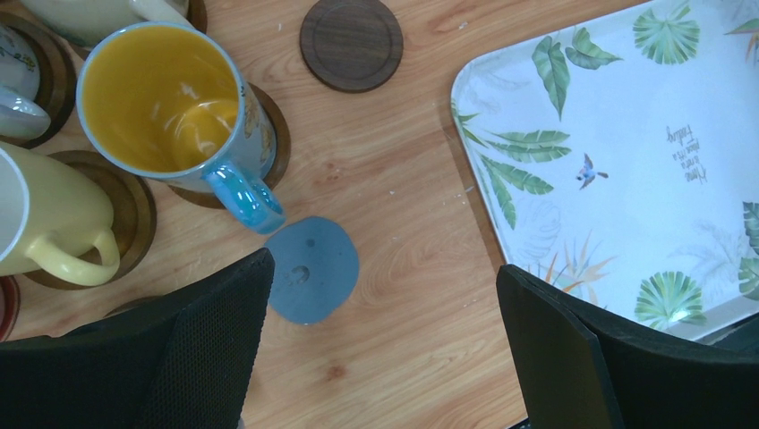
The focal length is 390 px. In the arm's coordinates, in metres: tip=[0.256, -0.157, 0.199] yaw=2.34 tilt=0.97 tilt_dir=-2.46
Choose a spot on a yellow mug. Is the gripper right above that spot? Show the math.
Yellow mug: pixel (56, 209)
Spot straight below the gripper: (361, 258)
Offset right in the image ~ -0.184 m
Offset up in the image ~ 0.027 m
Image right, in the arm's axes = (cos(yaw), sin(yaw)) = (cos(2.34), sin(2.34)) = (-0.696, 0.718)
Image up, in the arm's axes = (-sin(yaw), cos(yaw)) = (-0.718, -0.696)
Move = offset right * image right + offset up * image up = -0.184 * (-0.696, 0.718) + 0.027 * (-0.718, -0.696) = (0.109, -0.151) m
New position = tip + move = (0.256, -0.157) + (0.109, -0.151) = (0.365, -0.308) m
Distance to move = sqrt(0.109**2 + (-0.151)**2) = 0.186 m
Lined up (within 0.02 m)? 0.186 >= 0.02, so no
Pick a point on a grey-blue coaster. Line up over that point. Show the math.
Grey-blue coaster: pixel (311, 248)
Spot straight below the gripper: (361, 258)
Offset right in the image ~ -0.042 m
Offset up in the image ~ 0.009 m
Image right, in the arm's axes = (cos(yaw), sin(yaw)) = (cos(2.34), sin(2.34)) = (-0.696, 0.718)
Image up, in the arm's axes = (-sin(yaw), cos(yaw)) = (-0.718, -0.696)
Move = offset right * image right + offset up * image up = -0.042 * (-0.696, 0.718) + 0.009 * (-0.718, -0.696) = (0.023, -0.036) m
New position = tip + move = (0.256, -0.157) + (0.023, -0.036) = (0.279, -0.193) m
Distance to move = sqrt(0.023**2 + (-0.036)**2) = 0.043 m
Lined up before the move (within 0.02 m)? 0.043 >= 0.02, so no
